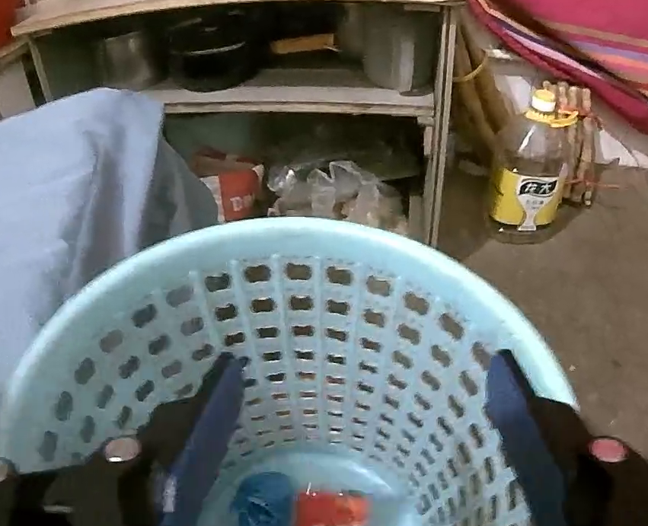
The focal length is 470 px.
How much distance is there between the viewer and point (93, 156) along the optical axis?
36.2cm

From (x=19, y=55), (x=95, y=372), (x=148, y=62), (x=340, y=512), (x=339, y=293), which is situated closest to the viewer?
(x=95, y=372)

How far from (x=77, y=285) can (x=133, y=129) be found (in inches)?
8.65

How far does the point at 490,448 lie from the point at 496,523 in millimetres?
40

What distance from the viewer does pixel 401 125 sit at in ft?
3.268

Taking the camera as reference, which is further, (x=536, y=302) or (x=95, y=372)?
(x=536, y=302)

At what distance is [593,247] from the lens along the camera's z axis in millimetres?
934

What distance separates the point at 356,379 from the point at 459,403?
0.273 feet

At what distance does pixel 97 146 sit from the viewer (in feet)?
1.235

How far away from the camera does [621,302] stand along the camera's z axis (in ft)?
2.686

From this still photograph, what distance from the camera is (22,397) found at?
17.1 centimetres

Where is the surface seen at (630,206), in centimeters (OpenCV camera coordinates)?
(80.3, -13.9, 103.4)

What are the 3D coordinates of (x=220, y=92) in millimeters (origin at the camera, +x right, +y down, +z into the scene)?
(-183, -291, 758)

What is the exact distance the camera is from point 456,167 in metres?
1.094

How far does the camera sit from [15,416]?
16.3 cm

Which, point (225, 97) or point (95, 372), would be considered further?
point (225, 97)

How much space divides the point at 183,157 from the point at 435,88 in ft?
1.865

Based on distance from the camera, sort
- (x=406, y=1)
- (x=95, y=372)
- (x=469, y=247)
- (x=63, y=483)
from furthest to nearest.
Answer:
(x=469, y=247), (x=406, y=1), (x=95, y=372), (x=63, y=483)

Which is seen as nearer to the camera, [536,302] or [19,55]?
[19,55]

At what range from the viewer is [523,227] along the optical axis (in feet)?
3.019

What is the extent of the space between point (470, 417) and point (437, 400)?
0.095ft

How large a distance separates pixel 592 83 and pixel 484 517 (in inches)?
41.05

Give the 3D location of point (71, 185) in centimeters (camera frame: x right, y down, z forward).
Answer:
(-19.9, -5.7, 32.6)
